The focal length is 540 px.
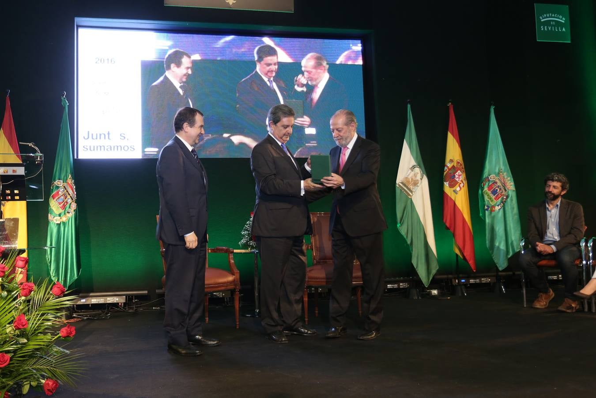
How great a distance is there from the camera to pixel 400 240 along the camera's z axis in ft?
21.3

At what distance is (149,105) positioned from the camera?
5969 millimetres

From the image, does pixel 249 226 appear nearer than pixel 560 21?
Yes

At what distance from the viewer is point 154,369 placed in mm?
3207

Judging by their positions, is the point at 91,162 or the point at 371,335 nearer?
the point at 371,335

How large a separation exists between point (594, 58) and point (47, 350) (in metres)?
7.20

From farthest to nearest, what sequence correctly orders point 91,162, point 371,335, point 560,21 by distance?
point 560,21 > point 91,162 > point 371,335

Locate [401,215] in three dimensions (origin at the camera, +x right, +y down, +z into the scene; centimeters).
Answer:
(119, 18, 614)

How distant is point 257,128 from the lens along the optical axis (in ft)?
20.3

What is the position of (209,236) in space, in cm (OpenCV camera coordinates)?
(-101, 43, 609)

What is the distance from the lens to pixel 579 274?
20.5 ft

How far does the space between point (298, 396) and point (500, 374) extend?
1123 mm

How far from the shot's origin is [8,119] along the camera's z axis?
18.1ft

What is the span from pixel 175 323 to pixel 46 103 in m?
3.47

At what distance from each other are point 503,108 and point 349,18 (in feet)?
7.42

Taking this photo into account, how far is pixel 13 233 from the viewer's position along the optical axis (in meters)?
3.45

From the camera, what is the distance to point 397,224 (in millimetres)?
6234

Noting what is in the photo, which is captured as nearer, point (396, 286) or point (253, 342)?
point (253, 342)

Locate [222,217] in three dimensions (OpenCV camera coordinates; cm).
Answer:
(-86, 21, 613)

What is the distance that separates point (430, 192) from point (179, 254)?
397cm

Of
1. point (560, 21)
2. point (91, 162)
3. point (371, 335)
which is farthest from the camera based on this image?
point (560, 21)

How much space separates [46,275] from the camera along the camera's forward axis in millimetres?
5660

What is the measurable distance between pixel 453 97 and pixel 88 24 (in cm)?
439
